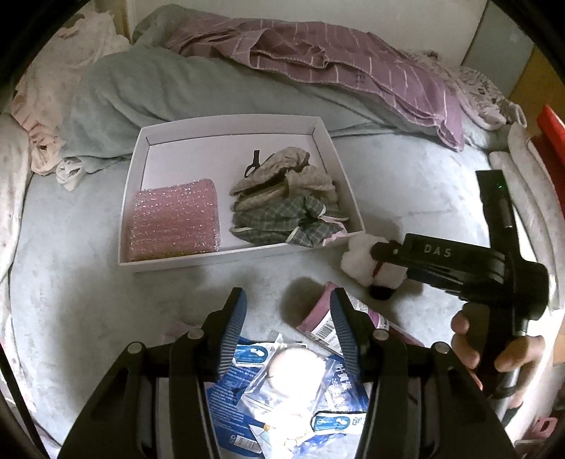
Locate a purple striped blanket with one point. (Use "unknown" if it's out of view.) (335, 59)
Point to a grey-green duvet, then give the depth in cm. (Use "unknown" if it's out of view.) (159, 88), 21.5 cm
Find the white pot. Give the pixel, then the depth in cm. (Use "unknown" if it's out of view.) unknown
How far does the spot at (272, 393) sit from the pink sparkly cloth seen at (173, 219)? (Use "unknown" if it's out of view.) Roughly 19.3 cm
